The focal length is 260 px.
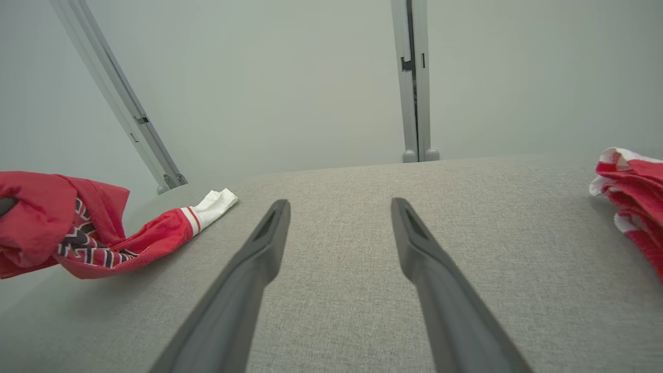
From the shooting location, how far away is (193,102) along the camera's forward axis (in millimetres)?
919

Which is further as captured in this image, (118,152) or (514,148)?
(118,152)

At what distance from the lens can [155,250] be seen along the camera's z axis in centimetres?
32.9

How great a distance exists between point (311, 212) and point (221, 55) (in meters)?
0.699

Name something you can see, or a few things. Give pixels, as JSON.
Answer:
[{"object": "folded garment", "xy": [632, 197]}]

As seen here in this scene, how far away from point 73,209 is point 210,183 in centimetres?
31.3

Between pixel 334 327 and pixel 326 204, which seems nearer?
pixel 334 327

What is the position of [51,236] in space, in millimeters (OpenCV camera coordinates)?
(-272, 49, 237)

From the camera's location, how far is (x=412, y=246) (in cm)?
8.3

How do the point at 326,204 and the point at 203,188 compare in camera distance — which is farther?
the point at 203,188

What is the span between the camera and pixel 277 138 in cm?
90.4

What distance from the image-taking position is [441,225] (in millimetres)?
287

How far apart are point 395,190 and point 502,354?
1.065 ft

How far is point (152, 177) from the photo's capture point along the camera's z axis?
3.224 ft

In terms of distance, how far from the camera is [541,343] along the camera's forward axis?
0.564 ft

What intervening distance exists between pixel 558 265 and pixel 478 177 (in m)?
0.165

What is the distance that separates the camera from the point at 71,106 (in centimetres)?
74.0

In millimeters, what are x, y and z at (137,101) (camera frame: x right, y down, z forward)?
(-758, -335, 987)
